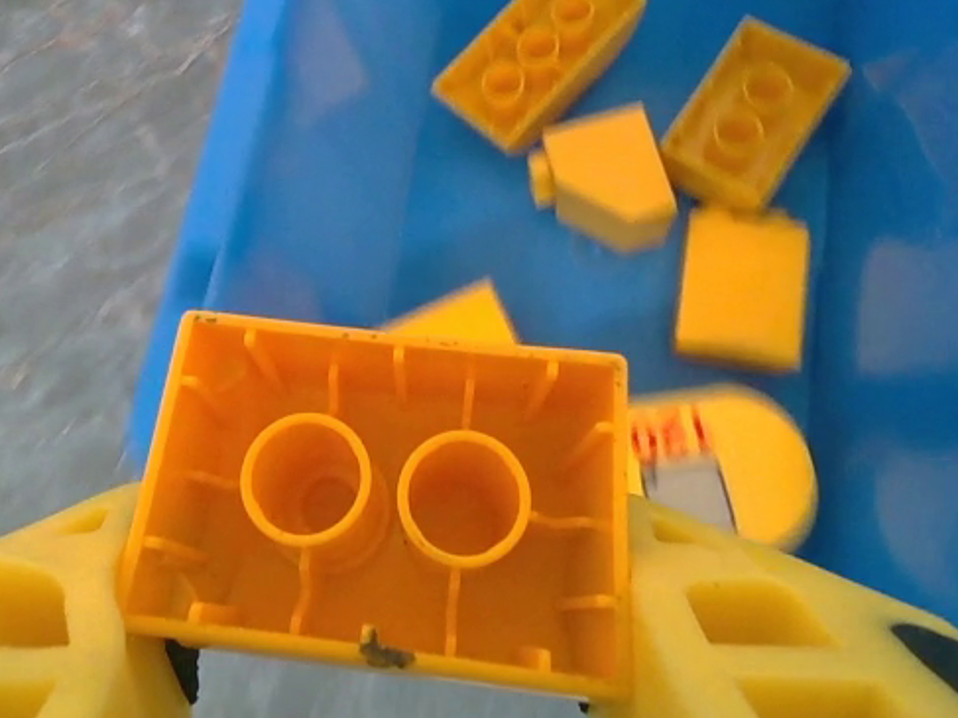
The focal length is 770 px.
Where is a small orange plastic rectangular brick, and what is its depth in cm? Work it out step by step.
Position in the image: (746, 122)
Endpoints: (698, 197), (798, 39)
Apparent span = sqrt((798 - 698)^2 + (197 - 39)^2) = 187 px
Real span ≈ 5.2 cm
Depth = focal length * real span / apparent span = 770 * 5.2 / 187 = 21.4 cm
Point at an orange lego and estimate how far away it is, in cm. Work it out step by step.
Position in the image: (549, 44)
Endpoints: (503, 8), (583, 87)
Apparent span = sqrt((583 - 503)^2 + (87 - 8)^2) = 112 px
Real span ≈ 3.5 cm
Depth = focal length * real span / apparent span = 770 * 3.5 / 112 = 24.1 cm
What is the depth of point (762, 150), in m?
0.213
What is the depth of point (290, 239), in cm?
16.9
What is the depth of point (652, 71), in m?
0.249
